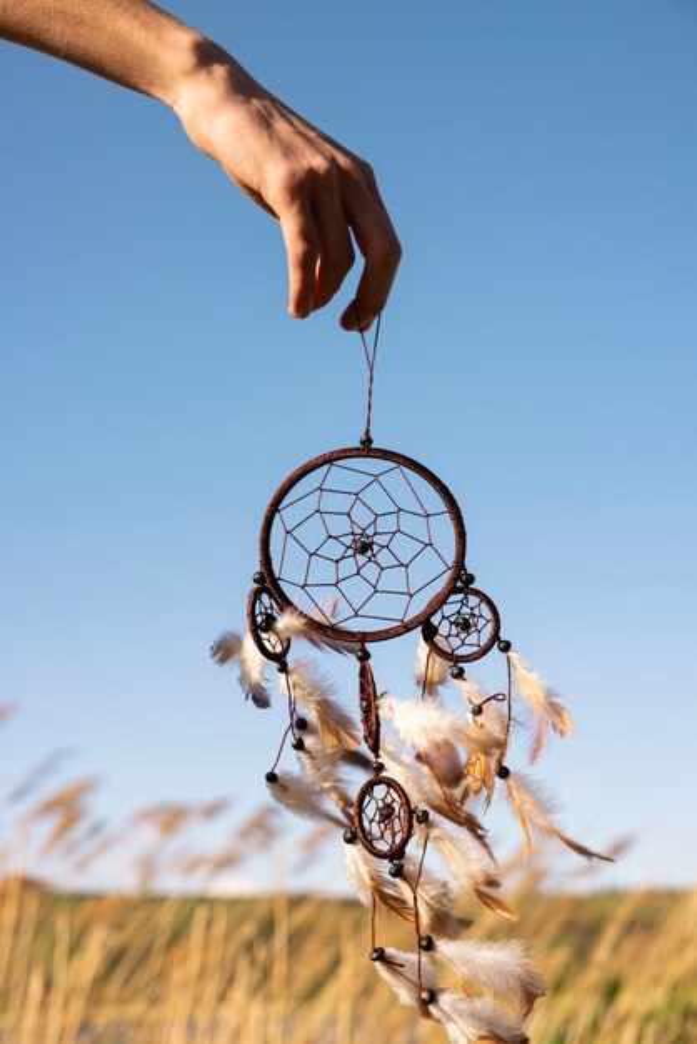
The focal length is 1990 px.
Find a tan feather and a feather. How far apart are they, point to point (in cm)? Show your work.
Tan feather: at (539, 706), depth ≈ 106.8 cm
Feather: at (432, 726), depth ≈ 102.1 cm
Gap in the image plane ≈ 6.0 cm
Depth gap = 106.8 - 102.1 = 4.7 cm
Distance = √(gap in the image plane² + depth gap²) = √(6.0² + 4.7²) = 7.6 cm
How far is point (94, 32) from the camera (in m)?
1.003
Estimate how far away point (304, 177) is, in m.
0.936
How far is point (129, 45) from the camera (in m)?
0.991
